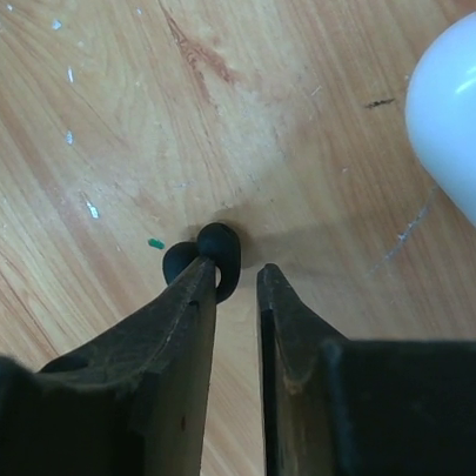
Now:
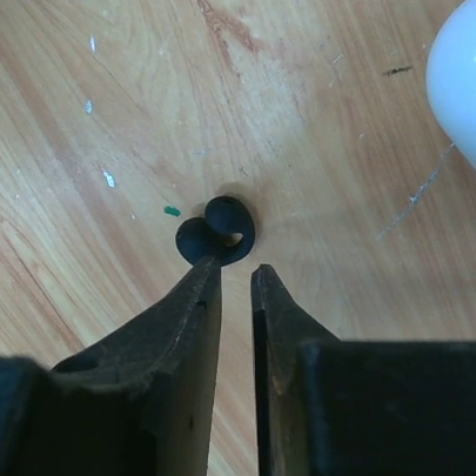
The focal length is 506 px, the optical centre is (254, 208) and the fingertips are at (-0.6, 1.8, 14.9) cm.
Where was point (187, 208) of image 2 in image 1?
[171, 241]
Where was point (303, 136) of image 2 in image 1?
[285, 170]
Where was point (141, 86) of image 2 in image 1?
[120, 117]
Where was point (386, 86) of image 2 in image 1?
[368, 119]
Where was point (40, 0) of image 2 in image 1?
[18, 31]
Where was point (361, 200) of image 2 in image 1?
[347, 237]
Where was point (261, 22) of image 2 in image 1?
[236, 53]
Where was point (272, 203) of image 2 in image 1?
[255, 238]
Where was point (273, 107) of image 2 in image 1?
[252, 140]
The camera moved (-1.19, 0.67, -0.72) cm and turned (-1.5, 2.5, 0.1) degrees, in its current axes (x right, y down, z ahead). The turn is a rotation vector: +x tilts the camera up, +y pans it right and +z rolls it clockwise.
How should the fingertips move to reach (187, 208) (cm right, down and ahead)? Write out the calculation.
Same point in image 1: (171, 241)
Lens distortion: small
Corrected for the turn = (171, 241) rotated by (1.5, -2.5, -0.1) degrees = (148, 228)
Shift in x = 148 - 187 = -39 px
Pixels from centre = 148 - 254 = -106 px
Depth = (focal length · move right - pixels from centre · move ahead) / shift = (506 · (-1.19) - (-106) · (-0.72)) / (-39) = (-602.14 - 76.32) / (-39) = -678.46 / (-39) = 17.4 cm
Right of the camera = (x - centre x) · depth / focal length = (187 - 254) · 17.4 / 506 = -2.3 cm
Down from the camera = (y - centre y) · depth / focal length = (208 - 208) · 17.4 / 506 = 0.0 cm
From the fingertips = (right, down, depth) - fingertips = (-2.3, 0.0, 17.4) - (-0.6, 1.8, 14.9) = (-1.7, -1.8, 2.5) cm
Would the fingertips close on that exact spot? no
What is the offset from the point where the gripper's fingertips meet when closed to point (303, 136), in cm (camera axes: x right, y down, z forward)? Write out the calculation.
Same point in image 1: (285, 170)
Lens distortion: small
Corrected for the turn = (285, 170) rotated by (1.5, -2.5, -0.1) degrees = (263, 157)
Shift in x = 263 - 303 = -40 px
Pixels from centre = 263 - 254 = 9 px
Depth = (focal length · move right - pixels from centre · move ahead) / shift = (506 · (-1.19) - 9 · (-0.72)) / (-40) = (-602.14 - (-6.48)) / (-40) = -595.66 / (-40) = 14.9 cm
Right of the camera = (x - centre x) · depth / focal length = (303 - 254) · 14.9 / 506 = 1.4 cm
Down from the camera = (y - centre y) · depth / focal length = (136 - 208) · 14.9 / 506 = -2.1 cm
From the fingertips = (right, down, depth) - fingertips = (1.4, -2.1, 14.9) - (-0.6, 1.8, 14.9) = (2.0, -3.9, 0.0) cm
Would the fingertips close on that exact spot? no
